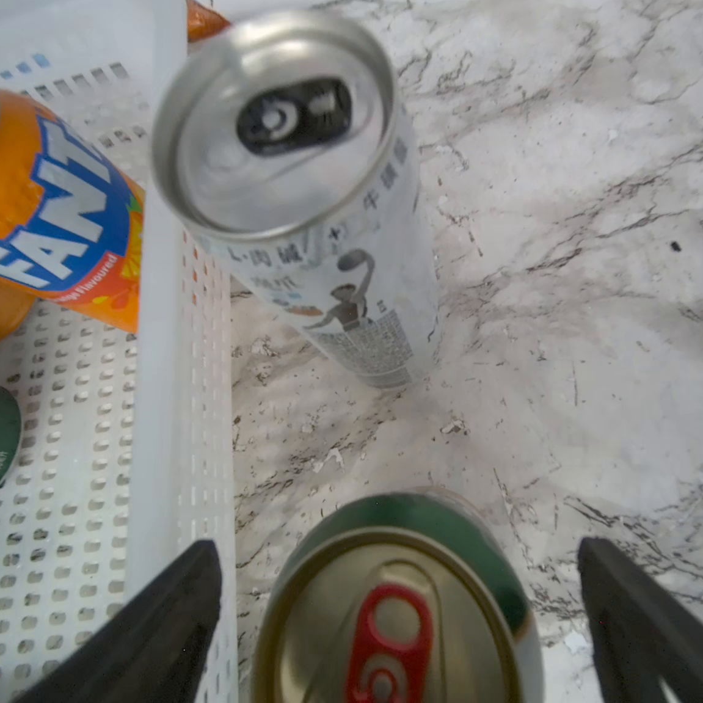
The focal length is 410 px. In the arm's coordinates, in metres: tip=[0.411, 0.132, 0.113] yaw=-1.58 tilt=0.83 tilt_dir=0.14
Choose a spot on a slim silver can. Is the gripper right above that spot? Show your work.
Slim silver can: pixel (308, 179)
Spot straight below the gripper: (392, 568)
Error right in the image ≈ -0.011 m
Error up in the image ≈ 0.069 m
Image right, in the arm's axes = (cos(yaw), sin(yaw)) = (cos(-1.58), sin(-1.58)) = (-0.009, -1.000)
Image up, in the arm's axes = (-sin(yaw), cos(yaw)) = (1.000, -0.009)
Move = error right × image right + error up × image up = -0.011 × (-0.009, -1.000) + 0.069 × (1.000, -0.009) = (0.069, 0.010) m
Goal = tip + move = (0.411, 0.132) + (0.069, 0.010) = (0.480, 0.142) m
Length of the move = √(0.069² + 0.010²) = 0.070 m
Lined up (within 0.02 m)? 0.070 ≥ 0.02, so no
